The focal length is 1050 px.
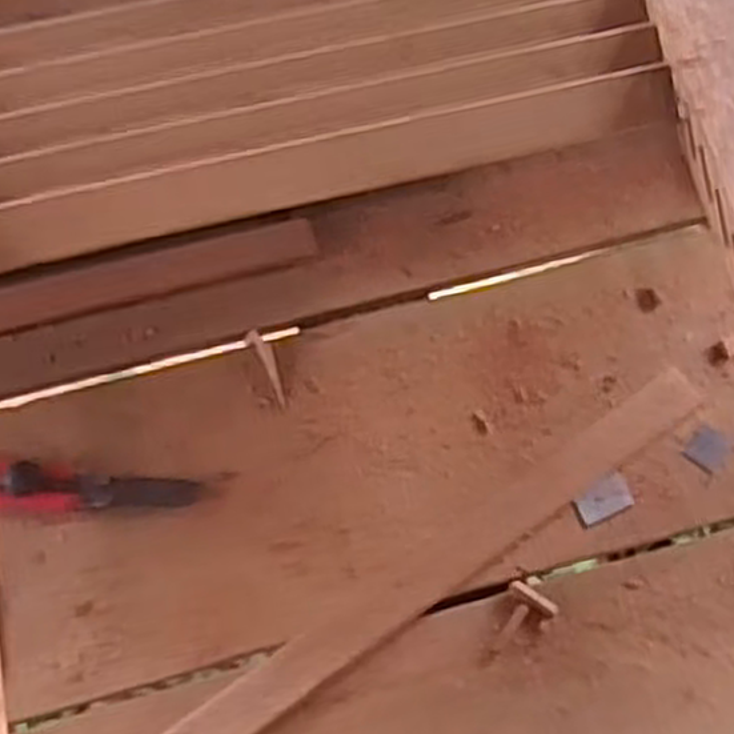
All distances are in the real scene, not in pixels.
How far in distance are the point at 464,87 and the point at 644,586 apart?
0.989 feet

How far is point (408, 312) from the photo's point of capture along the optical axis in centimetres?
68.8

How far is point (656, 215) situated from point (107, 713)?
46.6cm

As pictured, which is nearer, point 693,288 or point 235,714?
point 235,714

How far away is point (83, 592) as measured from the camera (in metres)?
0.63

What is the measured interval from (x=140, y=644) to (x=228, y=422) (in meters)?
0.14

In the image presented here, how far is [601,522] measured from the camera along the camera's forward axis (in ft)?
2.03

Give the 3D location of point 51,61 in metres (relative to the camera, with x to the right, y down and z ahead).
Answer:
(-0.161, -0.158, 0.561)

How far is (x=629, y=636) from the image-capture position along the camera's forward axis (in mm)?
592

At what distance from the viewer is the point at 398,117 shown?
0.55 m

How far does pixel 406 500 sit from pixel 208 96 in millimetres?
255

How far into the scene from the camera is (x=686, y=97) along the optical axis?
1.723 feet

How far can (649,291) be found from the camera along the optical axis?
0.67 meters

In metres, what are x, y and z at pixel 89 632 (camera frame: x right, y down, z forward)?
(-0.157, 0.153, 0.624)

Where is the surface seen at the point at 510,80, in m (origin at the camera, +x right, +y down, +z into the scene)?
(0.077, -0.150, 0.545)

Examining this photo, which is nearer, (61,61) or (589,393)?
(61,61)

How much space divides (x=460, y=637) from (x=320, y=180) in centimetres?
26.6

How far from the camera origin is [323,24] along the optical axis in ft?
1.85

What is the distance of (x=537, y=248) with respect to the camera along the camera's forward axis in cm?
71.2

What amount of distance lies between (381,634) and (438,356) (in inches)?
6.95
